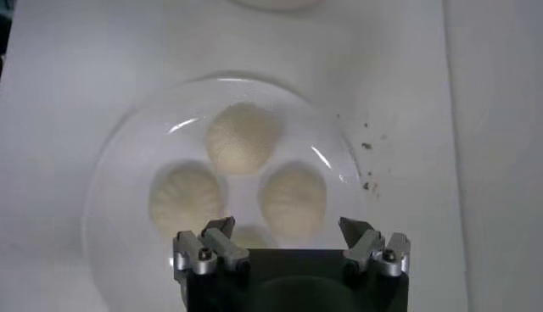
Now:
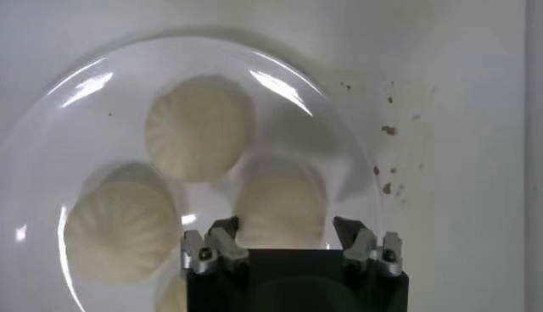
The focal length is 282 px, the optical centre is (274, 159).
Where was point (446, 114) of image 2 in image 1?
[404, 136]
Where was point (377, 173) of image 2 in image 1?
[359, 175]
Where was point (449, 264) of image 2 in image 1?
[412, 241]
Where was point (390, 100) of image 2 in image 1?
[366, 125]
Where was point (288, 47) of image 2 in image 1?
[297, 88]
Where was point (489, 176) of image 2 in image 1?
[435, 179]
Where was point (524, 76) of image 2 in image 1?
[452, 113]
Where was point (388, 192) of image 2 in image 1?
[366, 188]
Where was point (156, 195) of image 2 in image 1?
[210, 182]
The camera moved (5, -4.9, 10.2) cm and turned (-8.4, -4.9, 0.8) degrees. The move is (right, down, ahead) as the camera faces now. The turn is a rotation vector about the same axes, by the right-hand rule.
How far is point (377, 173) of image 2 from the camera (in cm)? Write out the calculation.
Match in image 1: (359, 175)
Lens distortion: small
Without the rotation = (359, 175) rotated by (8.4, 4.9, -0.8) degrees = (386, 132)
Parallax in y = 132 - 173 = -41 px
Pixels from centre = 132 - 159 = -27 px
Depth = (focal length * move down - pixels from centre * move ahead) / parallax = (282 * (-4.9) - (-27) * 10.2) / (-41) = (-1381.8 - (-275.4)) / (-41) = -1106.4 / (-41) = 27.0 cm
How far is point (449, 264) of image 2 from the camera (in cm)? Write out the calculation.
Match in image 1: (412, 241)
Lens distortion: small
Without the rotation = (412, 241) rotated by (8.4, 4.9, -0.8) degrees = (439, 198)
Parallax in y = 198 - 264 = -66 px
Pixels from centre = 198 - 159 = 39 px
Depth = (focal length * move down - pixels from centre * move ahead) / parallax = (282 * (-4.9) - 39 * 10.2) / (-66) = (-1381.8 - 397.8) / (-66) = -1779.6 / (-66) = 27.0 cm
